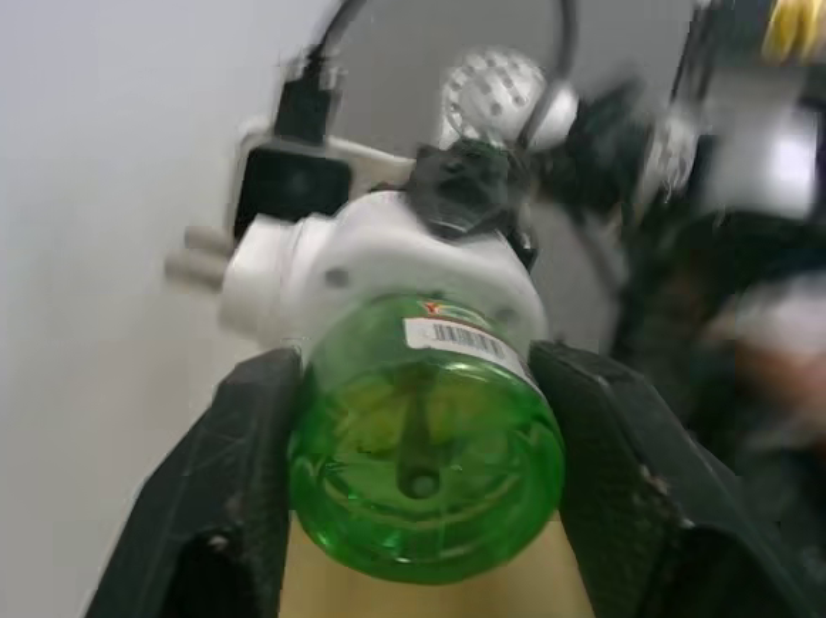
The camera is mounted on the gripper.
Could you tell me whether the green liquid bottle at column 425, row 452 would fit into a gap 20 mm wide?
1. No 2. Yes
1.

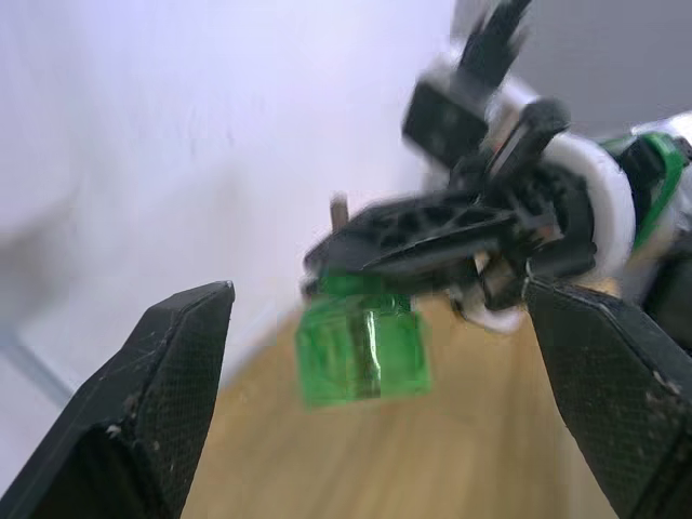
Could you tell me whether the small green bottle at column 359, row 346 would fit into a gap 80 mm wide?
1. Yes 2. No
1.

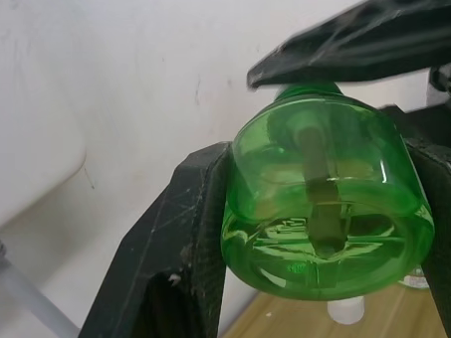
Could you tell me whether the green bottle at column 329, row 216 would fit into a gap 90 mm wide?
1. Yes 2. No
1.

